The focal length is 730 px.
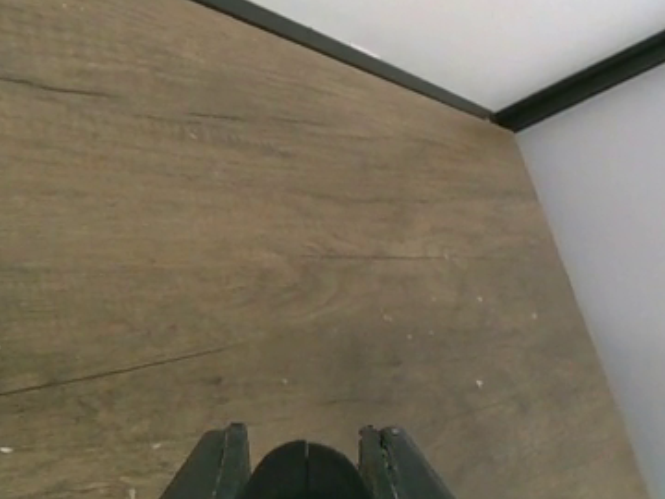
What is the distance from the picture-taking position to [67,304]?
0.297m

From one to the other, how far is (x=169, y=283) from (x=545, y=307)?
1.679 ft

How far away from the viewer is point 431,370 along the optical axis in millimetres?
523

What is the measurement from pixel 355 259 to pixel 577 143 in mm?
531

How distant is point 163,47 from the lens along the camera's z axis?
16.09 inches

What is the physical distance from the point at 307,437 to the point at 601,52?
660mm

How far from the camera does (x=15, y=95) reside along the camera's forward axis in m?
0.312

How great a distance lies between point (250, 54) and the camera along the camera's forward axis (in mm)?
480

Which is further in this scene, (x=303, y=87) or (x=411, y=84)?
(x=411, y=84)

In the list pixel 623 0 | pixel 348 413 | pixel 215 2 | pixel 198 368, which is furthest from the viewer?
pixel 623 0

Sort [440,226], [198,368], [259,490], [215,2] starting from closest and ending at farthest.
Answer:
[259,490] → [198,368] → [215,2] → [440,226]

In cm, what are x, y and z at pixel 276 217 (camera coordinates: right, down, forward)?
(-3.4, -2.0, 43.8)

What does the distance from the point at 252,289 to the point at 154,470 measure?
0.121 m

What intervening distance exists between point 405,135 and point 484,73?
8.94 inches

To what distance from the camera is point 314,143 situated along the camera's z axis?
50.7 cm

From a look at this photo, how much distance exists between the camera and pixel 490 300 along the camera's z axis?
0.653 m

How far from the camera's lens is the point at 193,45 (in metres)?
0.431

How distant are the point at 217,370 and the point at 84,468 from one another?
0.089 metres

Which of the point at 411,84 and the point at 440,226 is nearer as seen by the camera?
the point at 440,226

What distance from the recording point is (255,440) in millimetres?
357

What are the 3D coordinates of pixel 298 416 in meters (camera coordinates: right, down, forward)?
(-0.019, 0.089, 0.390)

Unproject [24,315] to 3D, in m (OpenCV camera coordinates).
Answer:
(-0.120, 0.026, 0.279)

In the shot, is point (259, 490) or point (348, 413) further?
point (348, 413)
